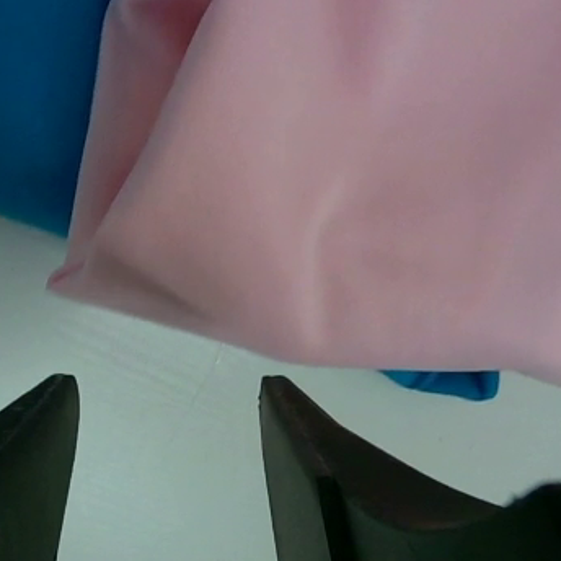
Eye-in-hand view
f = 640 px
How far should the end effector advance along its axis to be level with the pink cloth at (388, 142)? In centimeters, please.
5.5 cm
The pink cloth sits on which side of the fingers, left or right?
right
